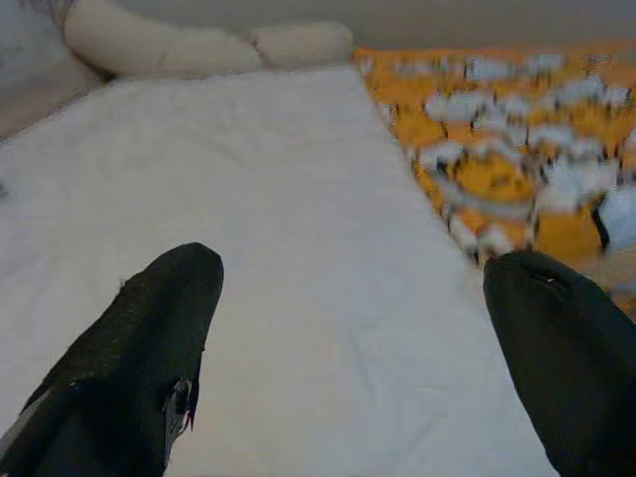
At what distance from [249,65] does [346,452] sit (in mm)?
1060

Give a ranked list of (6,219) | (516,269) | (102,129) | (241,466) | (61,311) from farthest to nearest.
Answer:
(102,129) > (6,219) > (61,311) > (241,466) > (516,269)

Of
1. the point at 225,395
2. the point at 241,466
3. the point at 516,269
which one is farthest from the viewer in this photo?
the point at 225,395

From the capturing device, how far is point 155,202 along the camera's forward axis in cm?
56.1

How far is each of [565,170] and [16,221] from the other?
69.8cm

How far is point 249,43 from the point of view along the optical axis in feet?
3.761

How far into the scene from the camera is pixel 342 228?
490 mm

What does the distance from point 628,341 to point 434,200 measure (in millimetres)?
473

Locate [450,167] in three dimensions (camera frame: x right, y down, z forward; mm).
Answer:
(182, -97, 574)

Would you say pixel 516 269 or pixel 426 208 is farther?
pixel 426 208

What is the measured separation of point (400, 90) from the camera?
88.8 centimetres

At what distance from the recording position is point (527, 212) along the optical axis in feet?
1.539

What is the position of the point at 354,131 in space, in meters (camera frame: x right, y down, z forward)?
(0.064, -0.186, 0.733)

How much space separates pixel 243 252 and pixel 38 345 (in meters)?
0.202

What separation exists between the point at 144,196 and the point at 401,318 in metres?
0.396

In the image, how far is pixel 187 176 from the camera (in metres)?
0.624

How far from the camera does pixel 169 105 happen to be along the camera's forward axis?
909 mm

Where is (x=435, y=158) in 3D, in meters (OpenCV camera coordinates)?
(0.168, -0.114, 0.601)

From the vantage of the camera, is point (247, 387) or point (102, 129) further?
point (102, 129)

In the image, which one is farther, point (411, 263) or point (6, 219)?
point (6, 219)

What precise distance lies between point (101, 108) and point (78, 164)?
30.7cm

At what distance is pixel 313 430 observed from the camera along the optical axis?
292 millimetres

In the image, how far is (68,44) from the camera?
1.066 metres
